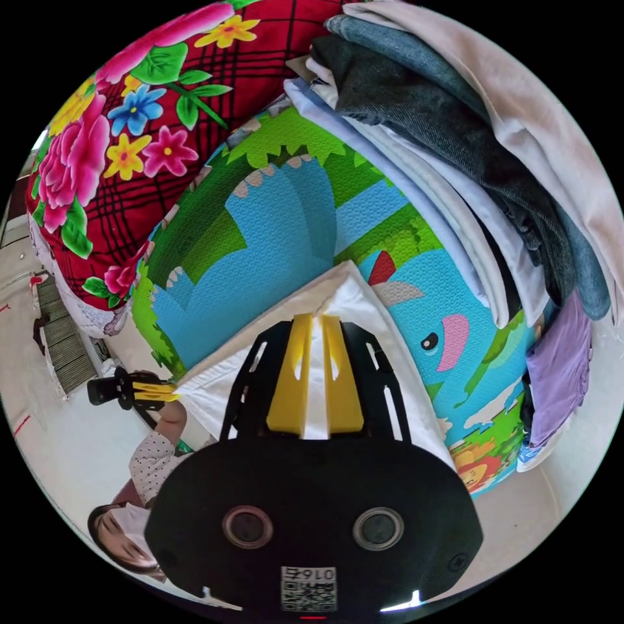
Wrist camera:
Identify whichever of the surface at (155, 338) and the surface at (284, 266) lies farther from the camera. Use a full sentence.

Of the surface at (155, 338) and the surface at (284, 266), the camera is farther from the surface at (155, 338).

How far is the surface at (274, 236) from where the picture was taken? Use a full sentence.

From the viewpoint of this photo, the surface at (274, 236) is 0.256 metres away.

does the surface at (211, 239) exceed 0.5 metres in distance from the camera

no

